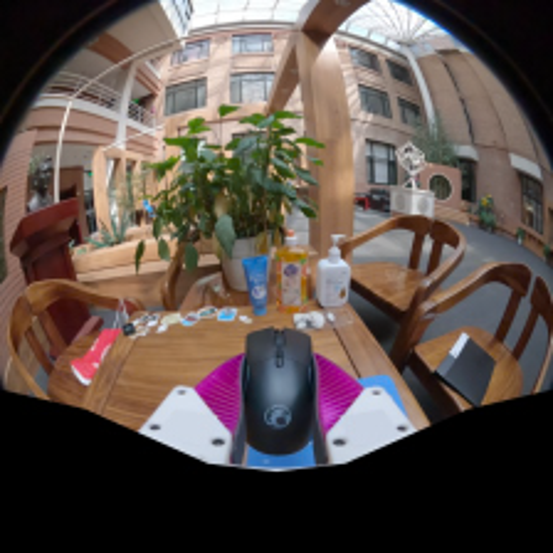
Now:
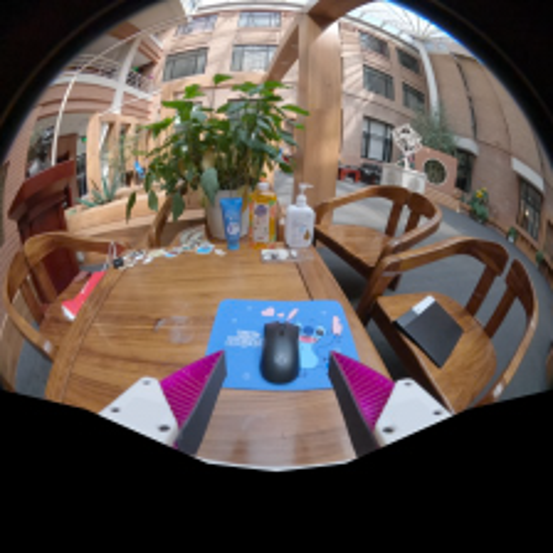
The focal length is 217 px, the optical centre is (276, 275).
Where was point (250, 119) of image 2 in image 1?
[263, 156]
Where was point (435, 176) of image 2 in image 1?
[441, 191]
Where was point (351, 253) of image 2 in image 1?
[382, 297]
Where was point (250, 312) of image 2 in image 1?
hidden
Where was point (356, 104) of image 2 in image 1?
[357, 128]
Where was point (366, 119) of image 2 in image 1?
[368, 142]
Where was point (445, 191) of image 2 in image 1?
[453, 205]
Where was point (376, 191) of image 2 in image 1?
[396, 223]
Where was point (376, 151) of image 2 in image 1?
[381, 175]
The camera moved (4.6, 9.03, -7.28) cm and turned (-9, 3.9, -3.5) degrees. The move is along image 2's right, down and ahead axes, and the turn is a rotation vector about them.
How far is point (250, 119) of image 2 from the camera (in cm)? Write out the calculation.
In image 1: (263, 156)
Lens distortion: too large to triangulate
Depth ≈ 83.5 cm
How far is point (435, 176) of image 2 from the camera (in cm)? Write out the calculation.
In image 1: (441, 191)
Lens distortion: too large to triangulate
Depth ≈ 562.7 cm
